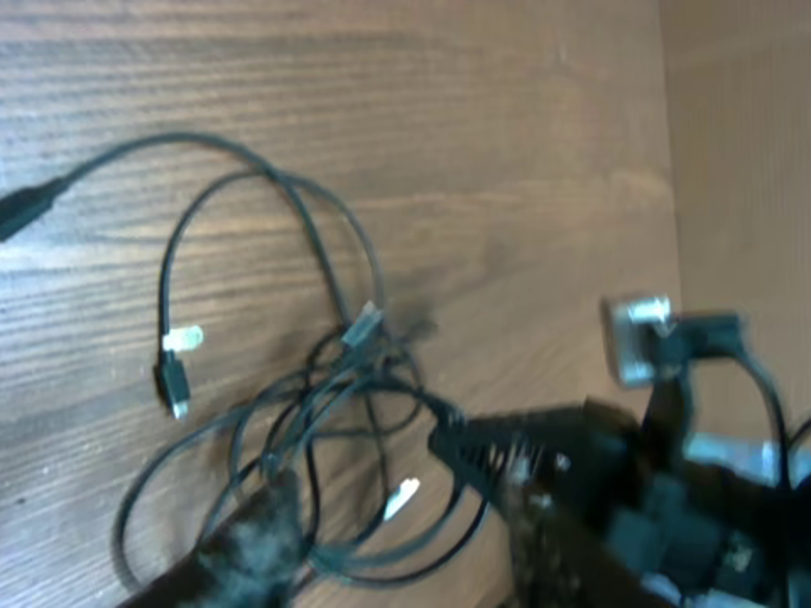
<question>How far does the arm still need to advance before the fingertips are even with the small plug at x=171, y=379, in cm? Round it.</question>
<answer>About 15 centimetres.</answer>
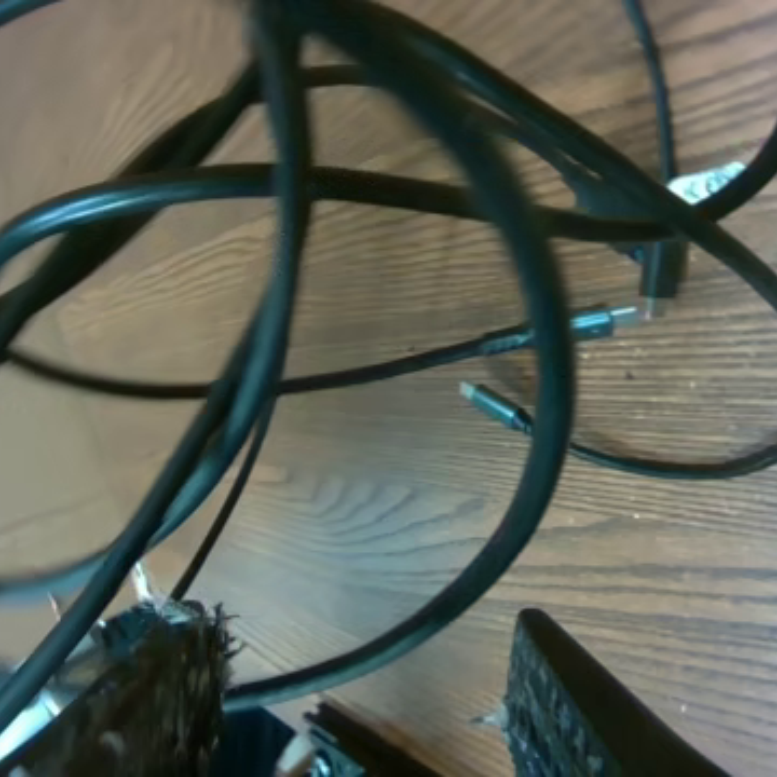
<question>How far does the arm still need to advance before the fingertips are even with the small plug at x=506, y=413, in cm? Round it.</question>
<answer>About 20 centimetres.</answer>
